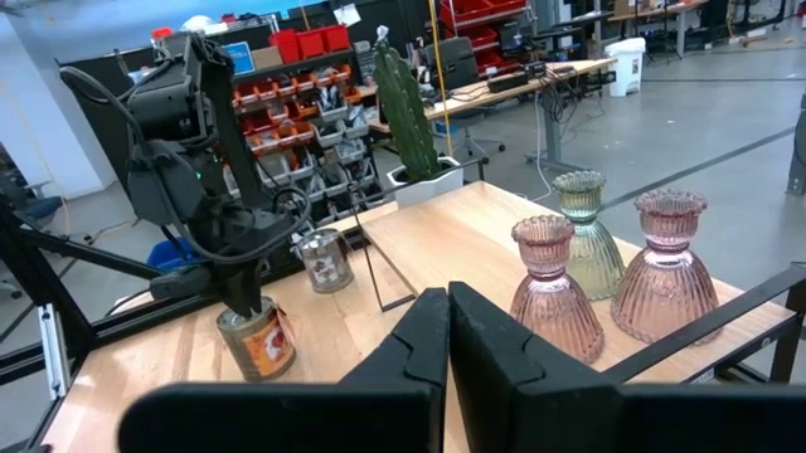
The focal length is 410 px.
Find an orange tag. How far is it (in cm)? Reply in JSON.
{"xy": [270, 347], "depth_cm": 52.9}
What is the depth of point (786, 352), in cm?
28.7
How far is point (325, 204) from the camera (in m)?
2.414
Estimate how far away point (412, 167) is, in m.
0.734
